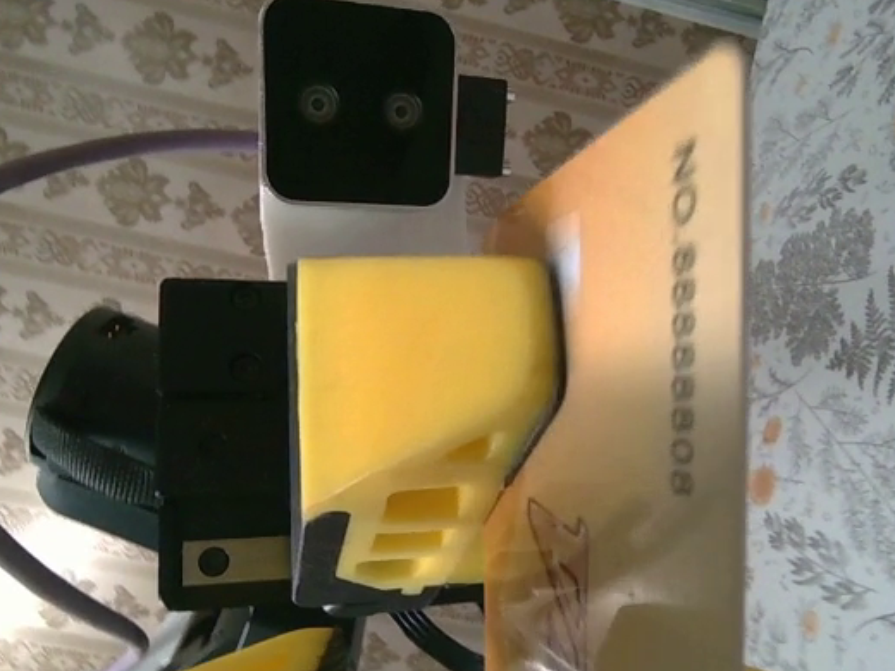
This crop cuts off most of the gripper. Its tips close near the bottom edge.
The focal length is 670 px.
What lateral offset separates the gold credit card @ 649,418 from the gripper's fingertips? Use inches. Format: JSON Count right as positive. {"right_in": 0.6}
